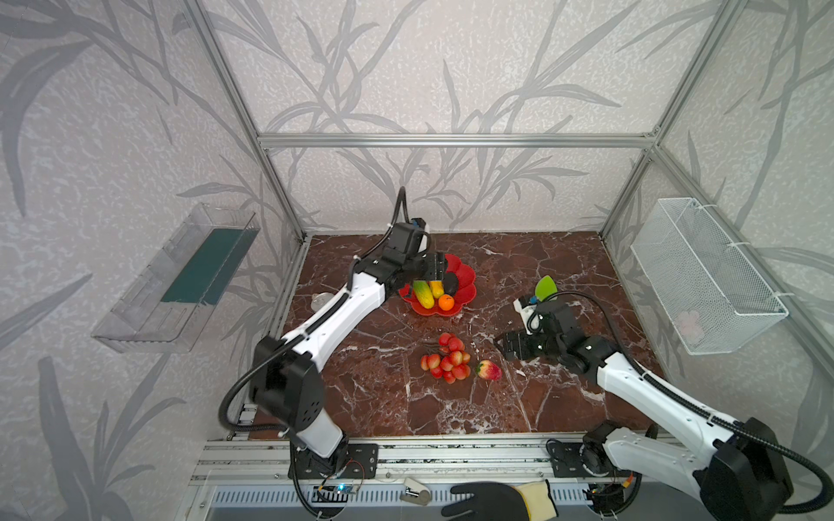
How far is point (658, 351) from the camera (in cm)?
98.7
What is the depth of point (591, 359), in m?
0.569
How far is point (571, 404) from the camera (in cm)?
84.5
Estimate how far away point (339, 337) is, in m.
0.505
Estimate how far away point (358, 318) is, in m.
0.544
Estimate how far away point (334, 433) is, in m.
0.632
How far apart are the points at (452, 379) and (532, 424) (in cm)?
23.0
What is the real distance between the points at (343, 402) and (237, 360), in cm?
33.7
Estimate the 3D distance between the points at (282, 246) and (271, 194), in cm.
18.9
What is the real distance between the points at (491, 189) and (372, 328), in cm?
62.4
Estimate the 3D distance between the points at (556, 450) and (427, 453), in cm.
31.1
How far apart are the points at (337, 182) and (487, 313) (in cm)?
67.1
